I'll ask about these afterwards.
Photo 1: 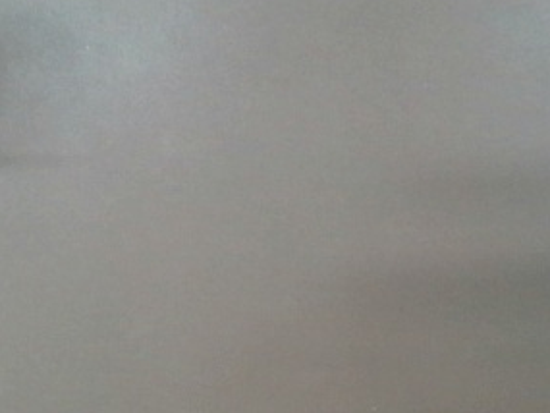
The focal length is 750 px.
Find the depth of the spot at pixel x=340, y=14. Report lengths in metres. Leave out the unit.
0.586
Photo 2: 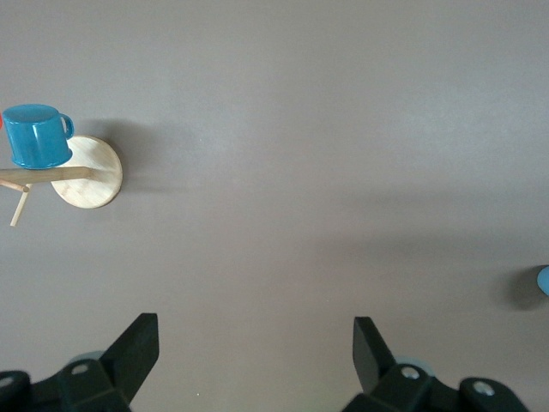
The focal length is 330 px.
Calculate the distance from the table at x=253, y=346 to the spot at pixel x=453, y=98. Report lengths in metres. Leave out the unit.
0.584
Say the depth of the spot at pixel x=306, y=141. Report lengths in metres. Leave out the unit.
0.589
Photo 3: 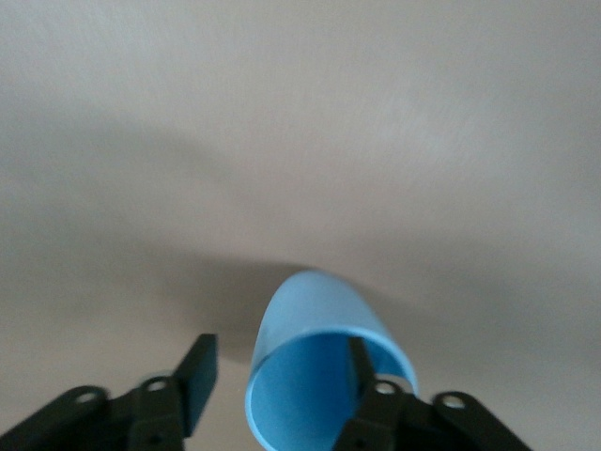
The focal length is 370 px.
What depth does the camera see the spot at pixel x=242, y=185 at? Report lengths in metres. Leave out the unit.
0.241
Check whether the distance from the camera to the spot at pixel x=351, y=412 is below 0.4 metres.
Yes.
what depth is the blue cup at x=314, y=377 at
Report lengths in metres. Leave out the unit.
0.235
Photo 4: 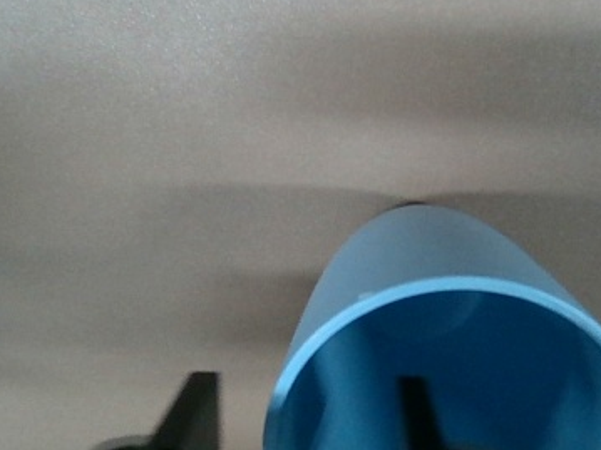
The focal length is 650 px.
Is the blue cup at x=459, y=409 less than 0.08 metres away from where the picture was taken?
No.
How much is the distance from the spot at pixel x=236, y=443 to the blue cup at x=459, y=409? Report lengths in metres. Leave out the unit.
0.099
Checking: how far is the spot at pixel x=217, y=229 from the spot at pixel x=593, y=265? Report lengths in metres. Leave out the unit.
0.135
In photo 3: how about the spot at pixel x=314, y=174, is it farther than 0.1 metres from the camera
Yes.
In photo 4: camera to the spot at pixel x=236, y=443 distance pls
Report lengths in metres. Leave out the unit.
0.259
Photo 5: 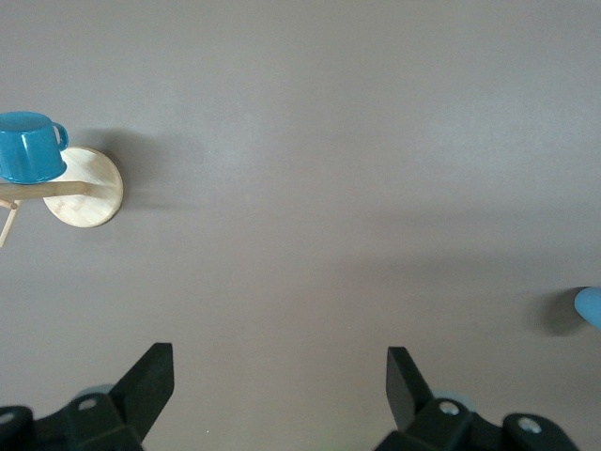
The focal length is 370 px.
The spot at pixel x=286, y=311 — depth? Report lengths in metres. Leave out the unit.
0.629
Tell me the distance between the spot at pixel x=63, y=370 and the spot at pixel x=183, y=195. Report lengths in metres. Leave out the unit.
0.389
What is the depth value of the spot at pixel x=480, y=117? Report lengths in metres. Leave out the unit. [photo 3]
0.241
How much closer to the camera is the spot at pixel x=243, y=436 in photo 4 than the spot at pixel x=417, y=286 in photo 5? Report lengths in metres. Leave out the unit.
0.364
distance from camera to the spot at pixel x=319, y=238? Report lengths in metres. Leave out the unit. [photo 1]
0.612
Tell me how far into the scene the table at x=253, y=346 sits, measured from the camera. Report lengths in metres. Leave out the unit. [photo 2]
0.647
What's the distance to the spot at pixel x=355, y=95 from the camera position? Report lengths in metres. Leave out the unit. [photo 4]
0.218
